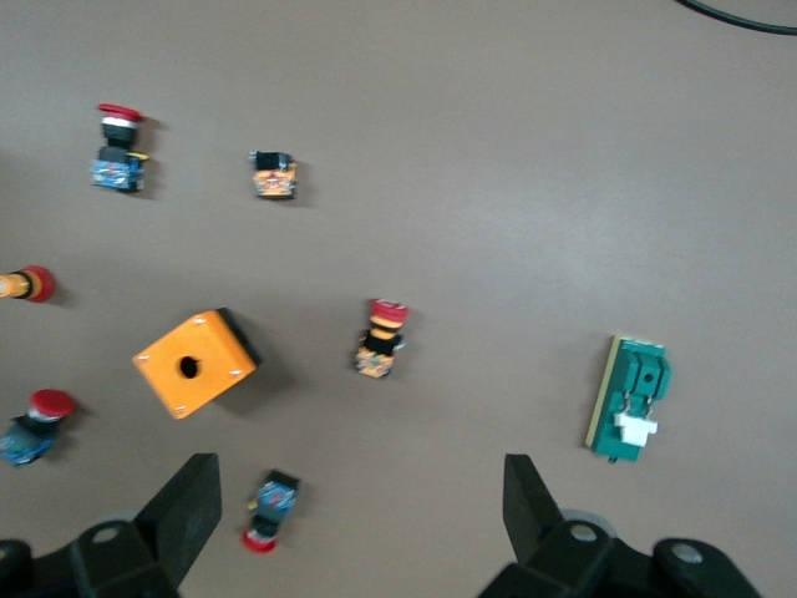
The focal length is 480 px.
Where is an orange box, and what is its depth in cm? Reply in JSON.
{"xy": [206, 355], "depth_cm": 44.1}
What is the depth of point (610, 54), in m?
0.46
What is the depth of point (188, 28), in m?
0.47
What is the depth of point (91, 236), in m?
0.49
